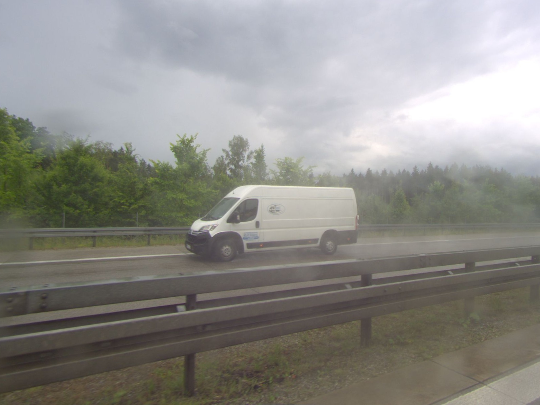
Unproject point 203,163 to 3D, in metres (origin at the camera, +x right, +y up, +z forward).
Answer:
(-3.70, 2.12, 18.95)

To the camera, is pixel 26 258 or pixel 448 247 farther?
pixel 26 258

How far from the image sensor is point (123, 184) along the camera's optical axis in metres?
17.5

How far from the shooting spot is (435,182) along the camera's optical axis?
1135 inches

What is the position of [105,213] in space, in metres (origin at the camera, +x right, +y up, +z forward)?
(-8.19, -0.51, 17.13)

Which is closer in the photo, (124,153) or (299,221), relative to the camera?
(299,221)

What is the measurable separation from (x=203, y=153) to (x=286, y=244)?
9026 mm

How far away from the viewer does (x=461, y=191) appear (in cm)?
2947

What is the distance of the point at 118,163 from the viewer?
17.5 m

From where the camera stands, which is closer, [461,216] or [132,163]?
[132,163]

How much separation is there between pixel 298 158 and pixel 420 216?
42.0ft

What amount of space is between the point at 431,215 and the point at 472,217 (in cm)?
608

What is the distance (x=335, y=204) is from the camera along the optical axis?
12.4 meters

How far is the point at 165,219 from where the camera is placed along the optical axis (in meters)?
18.4

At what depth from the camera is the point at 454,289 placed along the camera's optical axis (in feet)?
13.6

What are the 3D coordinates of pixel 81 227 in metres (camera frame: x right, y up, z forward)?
(-7.28, -0.94, 13.31)

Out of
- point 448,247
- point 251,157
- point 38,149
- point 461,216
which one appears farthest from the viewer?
point 461,216

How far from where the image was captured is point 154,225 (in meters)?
14.6

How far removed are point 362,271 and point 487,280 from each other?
2.13m

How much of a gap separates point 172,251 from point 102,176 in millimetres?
7325

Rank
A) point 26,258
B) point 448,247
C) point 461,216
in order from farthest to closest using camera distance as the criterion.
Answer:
1. point 461,216
2. point 26,258
3. point 448,247

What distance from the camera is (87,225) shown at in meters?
13.3

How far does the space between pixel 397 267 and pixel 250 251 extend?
838cm
